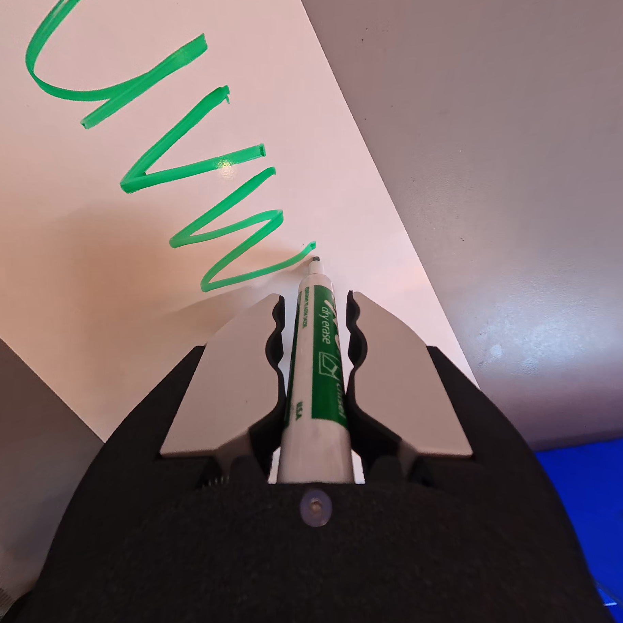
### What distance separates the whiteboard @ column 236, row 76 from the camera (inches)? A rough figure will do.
I'd say 5 in.

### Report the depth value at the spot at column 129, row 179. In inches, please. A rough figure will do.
6 in, roughly.

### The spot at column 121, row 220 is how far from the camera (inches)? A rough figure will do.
Roughly 6 in.

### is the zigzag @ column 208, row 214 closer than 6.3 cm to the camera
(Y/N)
N

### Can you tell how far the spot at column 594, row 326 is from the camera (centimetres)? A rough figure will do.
It's roughly 17 cm from the lens.

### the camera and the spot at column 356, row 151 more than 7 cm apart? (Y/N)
Y

